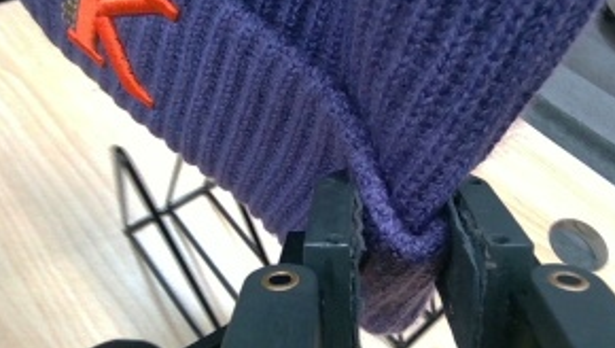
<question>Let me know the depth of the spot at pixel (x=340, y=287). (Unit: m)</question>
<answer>0.074 meters</answer>
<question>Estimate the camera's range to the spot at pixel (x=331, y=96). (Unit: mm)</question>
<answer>104 millimeters</answer>
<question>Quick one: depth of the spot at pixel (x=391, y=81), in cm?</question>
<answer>8.4 centimeters</answer>
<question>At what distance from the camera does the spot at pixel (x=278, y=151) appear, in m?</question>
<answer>0.136 meters</answer>
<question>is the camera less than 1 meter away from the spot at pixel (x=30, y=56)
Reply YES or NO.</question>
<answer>YES</answer>
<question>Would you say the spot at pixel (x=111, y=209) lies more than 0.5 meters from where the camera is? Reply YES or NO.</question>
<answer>NO</answer>
